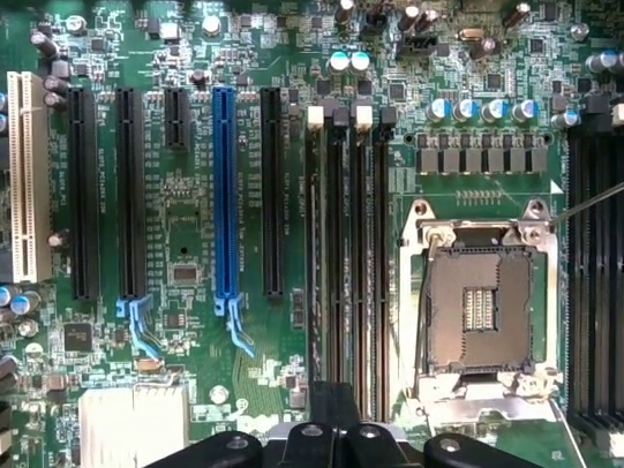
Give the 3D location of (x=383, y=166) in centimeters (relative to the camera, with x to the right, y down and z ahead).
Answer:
(3.2, -3.0, 20.5)

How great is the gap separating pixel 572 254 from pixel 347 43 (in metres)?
0.144

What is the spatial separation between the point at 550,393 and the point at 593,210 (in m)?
0.089

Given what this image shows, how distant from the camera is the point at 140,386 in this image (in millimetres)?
198

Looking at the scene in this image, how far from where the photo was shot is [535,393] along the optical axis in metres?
0.217

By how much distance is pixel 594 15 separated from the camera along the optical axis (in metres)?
0.216

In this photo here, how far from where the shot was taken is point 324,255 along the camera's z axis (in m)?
0.206

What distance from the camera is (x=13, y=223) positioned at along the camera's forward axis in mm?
178

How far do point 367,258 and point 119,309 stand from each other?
0.110 m

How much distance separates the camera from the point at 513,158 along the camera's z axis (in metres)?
0.208

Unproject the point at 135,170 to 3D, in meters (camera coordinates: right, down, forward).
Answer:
(-0.076, -0.028, 0.191)

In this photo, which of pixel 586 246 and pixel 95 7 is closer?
pixel 95 7

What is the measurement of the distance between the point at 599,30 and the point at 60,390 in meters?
0.299

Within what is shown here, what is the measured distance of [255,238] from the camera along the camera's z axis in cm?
20.4

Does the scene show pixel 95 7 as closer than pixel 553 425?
Yes

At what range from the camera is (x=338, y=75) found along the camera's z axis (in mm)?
204

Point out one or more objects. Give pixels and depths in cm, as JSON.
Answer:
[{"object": "socket", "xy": [480, 306], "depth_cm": 21.6}, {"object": "motherboard", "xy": [193, 242], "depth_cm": 20.1}]
